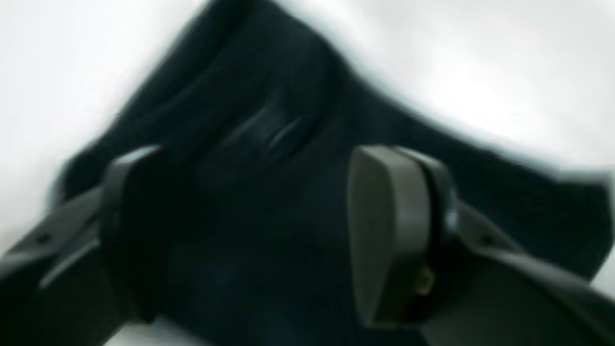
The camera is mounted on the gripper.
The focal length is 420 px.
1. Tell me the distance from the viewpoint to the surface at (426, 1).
288 millimetres
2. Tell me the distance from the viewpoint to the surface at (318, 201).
214 millimetres
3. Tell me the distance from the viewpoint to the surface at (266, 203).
210 millimetres
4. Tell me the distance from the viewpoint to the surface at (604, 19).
310 millimetres
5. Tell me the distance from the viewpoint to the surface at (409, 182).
86 millimetres
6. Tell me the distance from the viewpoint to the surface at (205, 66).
230 millimetres
